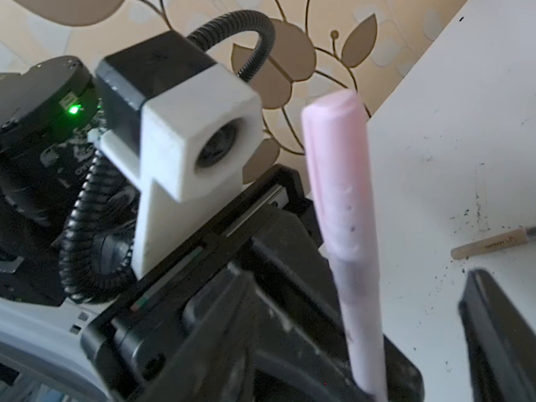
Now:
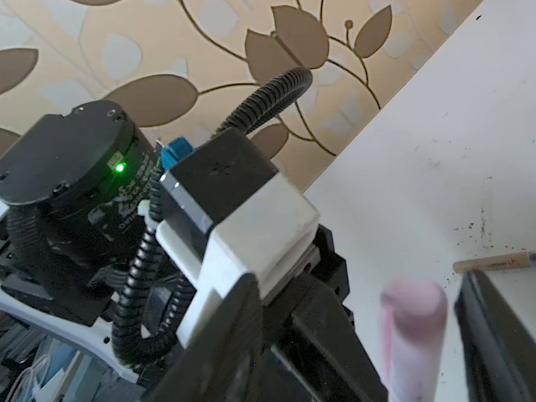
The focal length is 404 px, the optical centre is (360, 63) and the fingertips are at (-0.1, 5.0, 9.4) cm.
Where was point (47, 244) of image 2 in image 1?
[0, 193]
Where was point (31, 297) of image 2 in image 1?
out of view
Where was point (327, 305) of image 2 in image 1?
[290, 229]
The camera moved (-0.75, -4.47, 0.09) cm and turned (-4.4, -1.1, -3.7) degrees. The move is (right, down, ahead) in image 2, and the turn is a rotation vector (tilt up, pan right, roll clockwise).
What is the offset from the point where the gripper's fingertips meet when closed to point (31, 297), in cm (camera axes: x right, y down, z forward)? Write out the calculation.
In image 1: out of view, so can't triangulate
Estimated depth ≈ 22.1 cm
Right of the camera ≈ -18.1 cm
Down from the camera ≈ 12.0 cm
Offset = (right, down, depth) - fingertips = (-18.1, 12.0, 22.1) - (-0.1, 5.0, 9.4) = (-18.0, 7.0, 12.7) cm
Is that point where the fingertips would close? no
